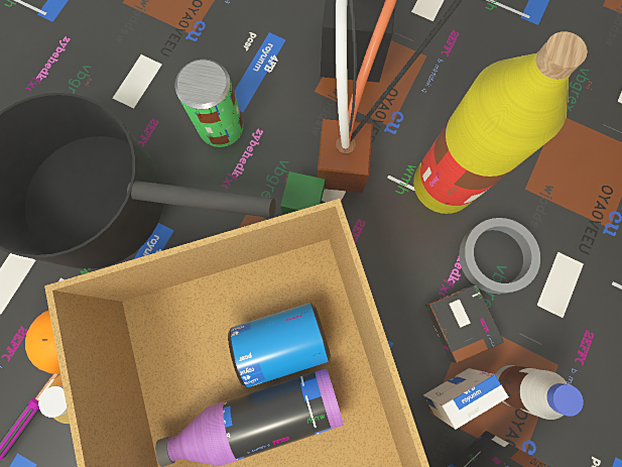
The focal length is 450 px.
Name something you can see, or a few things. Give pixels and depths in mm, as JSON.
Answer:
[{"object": "screwdriver", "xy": [20, 424], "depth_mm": 556}, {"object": "pot", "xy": [81, 185], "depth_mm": 634}, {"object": "box", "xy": [464, 324], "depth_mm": 573}, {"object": "can", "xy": [277, 345], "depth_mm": 517}]

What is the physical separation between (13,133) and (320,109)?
402 mm

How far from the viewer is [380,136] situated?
65.4 cm

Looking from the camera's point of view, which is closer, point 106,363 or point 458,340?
point 106,363

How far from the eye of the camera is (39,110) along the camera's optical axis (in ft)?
1.85

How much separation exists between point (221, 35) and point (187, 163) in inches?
8.27

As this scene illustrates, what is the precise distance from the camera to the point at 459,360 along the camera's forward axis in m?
0.56

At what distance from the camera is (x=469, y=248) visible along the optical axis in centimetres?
59.6

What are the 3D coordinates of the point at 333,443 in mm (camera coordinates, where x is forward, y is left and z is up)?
(565, -28, -261)

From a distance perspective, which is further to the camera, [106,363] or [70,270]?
[70,270]

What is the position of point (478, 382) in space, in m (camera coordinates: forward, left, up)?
(0.506, -0.186, -0.166)

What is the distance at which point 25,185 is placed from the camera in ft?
2.06

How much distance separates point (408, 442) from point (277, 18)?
0.61 metres

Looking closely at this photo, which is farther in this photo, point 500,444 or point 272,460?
point 272,460

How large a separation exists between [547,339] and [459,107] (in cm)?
34.2

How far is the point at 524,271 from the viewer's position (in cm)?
59.9

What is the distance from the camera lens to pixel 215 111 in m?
0.55

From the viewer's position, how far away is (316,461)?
1.838 ft
